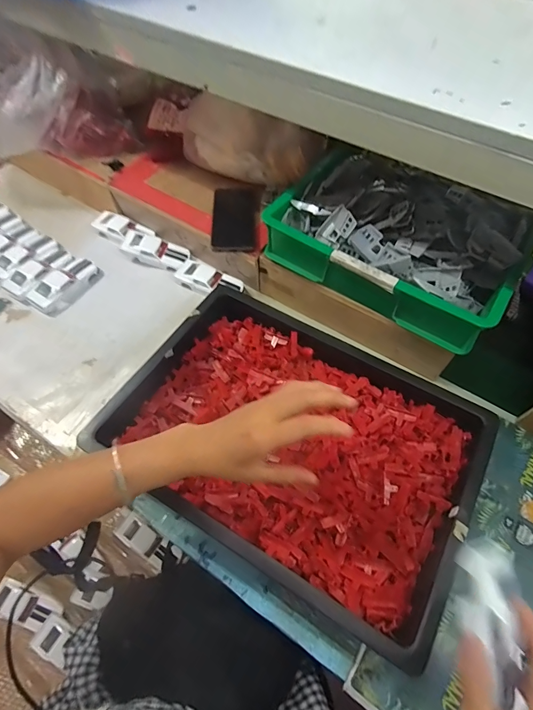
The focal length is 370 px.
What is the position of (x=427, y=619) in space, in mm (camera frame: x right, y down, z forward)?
(159, 263, 353)

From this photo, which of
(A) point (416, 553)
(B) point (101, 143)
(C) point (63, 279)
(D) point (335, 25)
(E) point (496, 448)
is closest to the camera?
(A) point (416, 553)

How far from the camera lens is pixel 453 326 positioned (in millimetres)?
498

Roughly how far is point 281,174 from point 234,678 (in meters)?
0.794

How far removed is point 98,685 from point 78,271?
0.631 m

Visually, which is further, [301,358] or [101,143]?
[101,143]

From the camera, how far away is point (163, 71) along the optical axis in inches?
19.77

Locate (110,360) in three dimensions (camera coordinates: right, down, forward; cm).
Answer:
(-26.0, 0.9, 62.5)

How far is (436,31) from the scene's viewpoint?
0.466 meters

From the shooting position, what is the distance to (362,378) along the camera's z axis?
0.542 metres

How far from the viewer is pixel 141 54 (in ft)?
1.656

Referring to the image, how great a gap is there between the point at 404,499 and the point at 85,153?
2.792ft

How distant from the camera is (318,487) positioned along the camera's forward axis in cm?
46.2

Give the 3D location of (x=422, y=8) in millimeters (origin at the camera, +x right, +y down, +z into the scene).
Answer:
(208, -461, 501)

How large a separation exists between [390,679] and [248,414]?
34.2 cm

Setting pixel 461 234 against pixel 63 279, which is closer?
pixel 461 234

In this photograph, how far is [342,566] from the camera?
41.3 centimetres

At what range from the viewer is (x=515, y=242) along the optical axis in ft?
1.777

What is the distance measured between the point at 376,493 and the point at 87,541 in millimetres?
488

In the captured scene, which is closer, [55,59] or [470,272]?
[470,272]

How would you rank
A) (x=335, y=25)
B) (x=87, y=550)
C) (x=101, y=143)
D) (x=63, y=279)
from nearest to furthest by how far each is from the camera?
(x=335, y=25), (x=87, y=550), (x=63, y=279), (x=101, y=143)

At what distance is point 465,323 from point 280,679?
20.38 inches

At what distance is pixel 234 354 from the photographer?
568 millimetres
